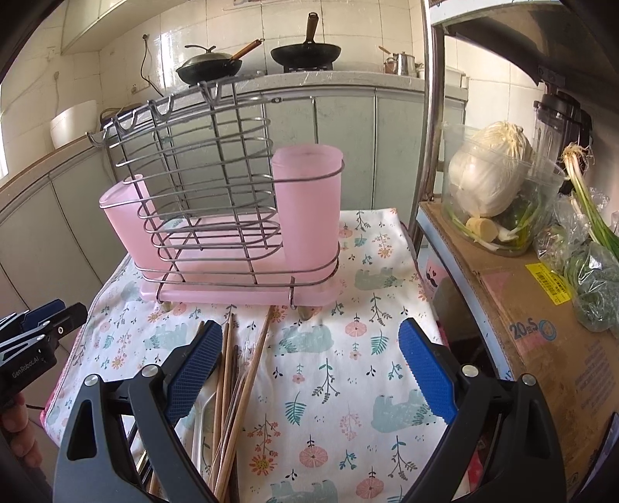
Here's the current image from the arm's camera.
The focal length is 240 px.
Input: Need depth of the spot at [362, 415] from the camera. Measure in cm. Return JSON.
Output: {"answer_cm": 17.1}
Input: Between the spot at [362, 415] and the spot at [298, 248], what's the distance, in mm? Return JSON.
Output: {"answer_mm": 164}
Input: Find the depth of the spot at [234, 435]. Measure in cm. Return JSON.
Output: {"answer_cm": 15.2}
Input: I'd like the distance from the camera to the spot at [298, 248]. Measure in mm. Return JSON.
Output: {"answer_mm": 218}
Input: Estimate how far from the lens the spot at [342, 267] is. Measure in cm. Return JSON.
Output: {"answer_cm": 31.6}
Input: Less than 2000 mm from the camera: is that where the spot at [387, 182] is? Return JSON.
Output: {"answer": true}
